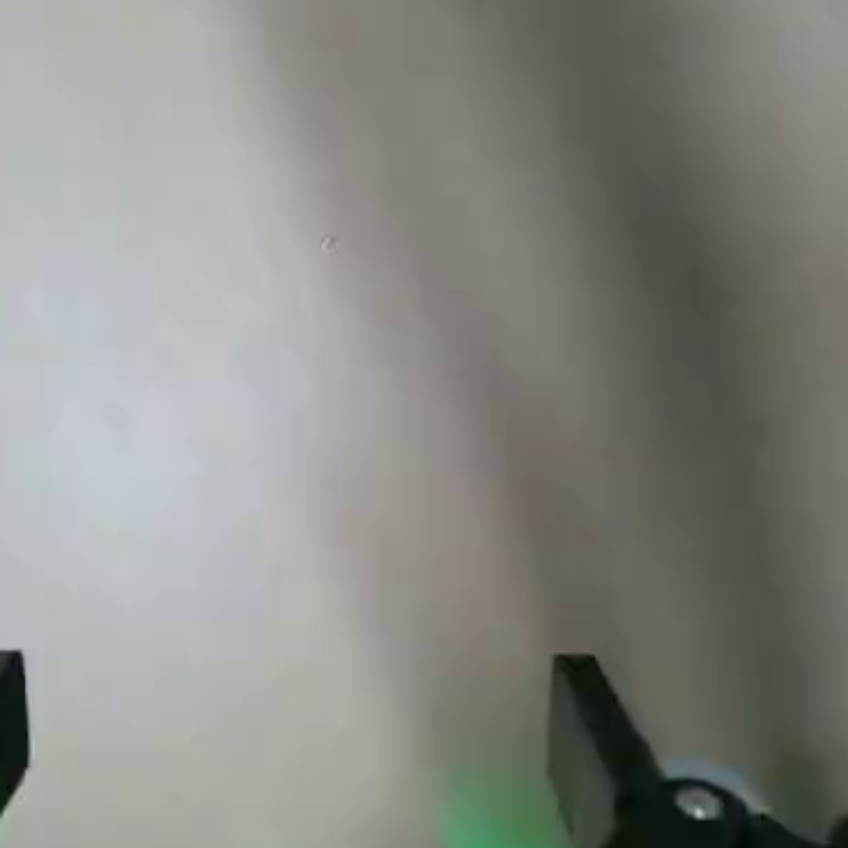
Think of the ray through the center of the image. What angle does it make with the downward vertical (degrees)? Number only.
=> 23
